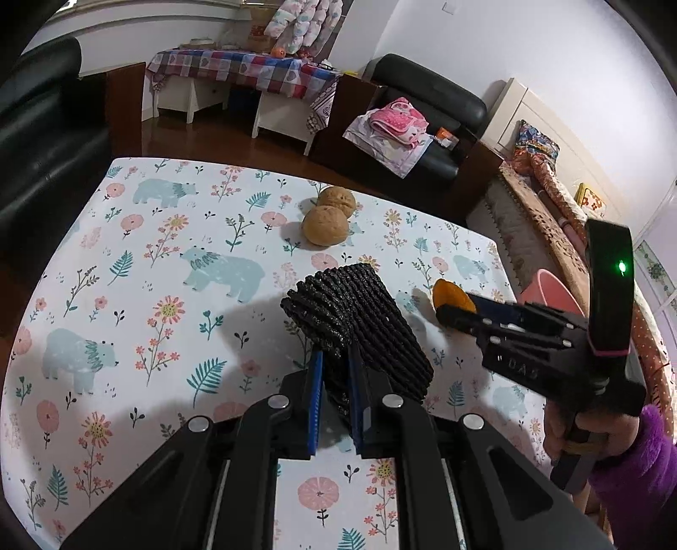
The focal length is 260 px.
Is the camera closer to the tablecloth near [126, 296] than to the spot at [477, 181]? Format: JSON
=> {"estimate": true}
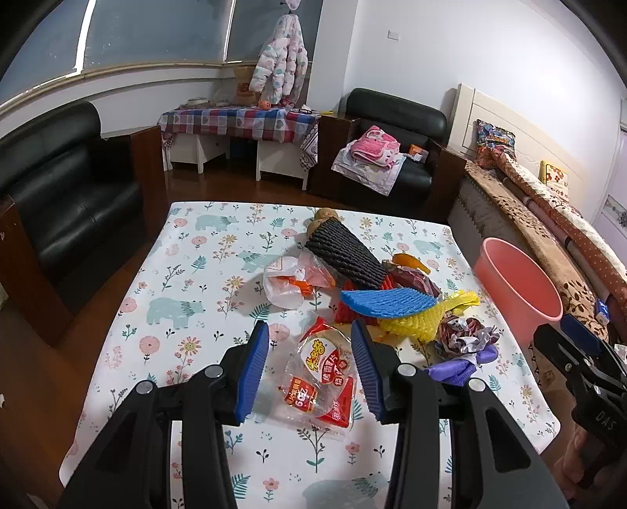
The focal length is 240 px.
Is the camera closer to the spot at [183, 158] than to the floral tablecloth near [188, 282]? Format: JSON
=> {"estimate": false}
